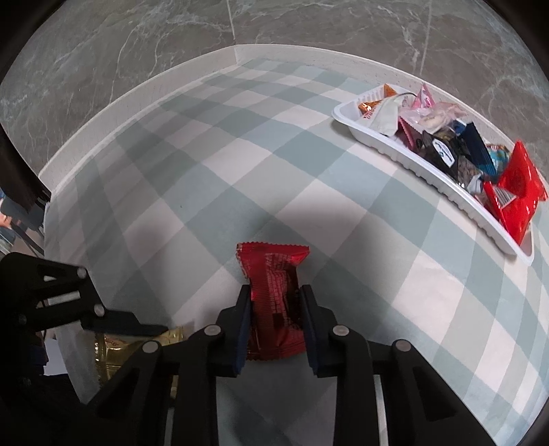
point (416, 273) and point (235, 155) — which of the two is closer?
point (416, 273)

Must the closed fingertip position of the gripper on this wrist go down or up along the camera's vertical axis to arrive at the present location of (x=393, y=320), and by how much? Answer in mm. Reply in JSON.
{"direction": "down", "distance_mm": 20}

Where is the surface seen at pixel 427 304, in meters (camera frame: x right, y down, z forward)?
(0.110, 0.049, 0.119)

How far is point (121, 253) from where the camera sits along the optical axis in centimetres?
16.1

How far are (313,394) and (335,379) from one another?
0.016 meters

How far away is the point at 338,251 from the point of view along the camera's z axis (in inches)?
5.76

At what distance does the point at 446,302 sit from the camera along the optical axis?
0.116 m

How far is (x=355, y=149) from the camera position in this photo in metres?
0.198

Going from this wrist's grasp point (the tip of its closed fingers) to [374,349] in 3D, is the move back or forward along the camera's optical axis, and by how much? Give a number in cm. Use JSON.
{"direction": "back", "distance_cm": 6.3}

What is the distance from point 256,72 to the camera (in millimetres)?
358

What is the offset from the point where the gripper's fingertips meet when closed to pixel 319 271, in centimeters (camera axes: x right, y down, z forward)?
(2.9, -1.3, 1.2)

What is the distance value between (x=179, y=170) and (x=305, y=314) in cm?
19.8

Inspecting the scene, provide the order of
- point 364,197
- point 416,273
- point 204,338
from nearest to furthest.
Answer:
1. point 204,338
2. point 416,273
3. point 364,197

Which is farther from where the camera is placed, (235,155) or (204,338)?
(235,155)

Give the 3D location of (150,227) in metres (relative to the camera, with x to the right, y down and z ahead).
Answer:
(-0.117, -0.008, 0.172)

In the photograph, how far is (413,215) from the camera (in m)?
0.154

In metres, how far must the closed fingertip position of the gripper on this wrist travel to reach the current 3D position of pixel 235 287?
0.031

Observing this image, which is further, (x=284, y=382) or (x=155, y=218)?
(x=155, y=218)

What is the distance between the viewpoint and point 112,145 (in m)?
0.281

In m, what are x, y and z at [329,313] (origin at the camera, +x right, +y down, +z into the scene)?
(0.025, 0.036, 0.092)

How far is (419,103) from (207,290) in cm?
31.8

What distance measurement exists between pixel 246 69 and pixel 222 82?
0.087 meters

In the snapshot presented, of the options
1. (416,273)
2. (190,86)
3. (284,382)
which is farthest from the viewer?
(190,86)

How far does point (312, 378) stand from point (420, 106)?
1.007 feet

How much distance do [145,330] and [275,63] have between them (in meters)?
0.530

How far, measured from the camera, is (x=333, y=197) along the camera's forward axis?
17.0 centimetres

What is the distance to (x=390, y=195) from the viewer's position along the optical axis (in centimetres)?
16.6
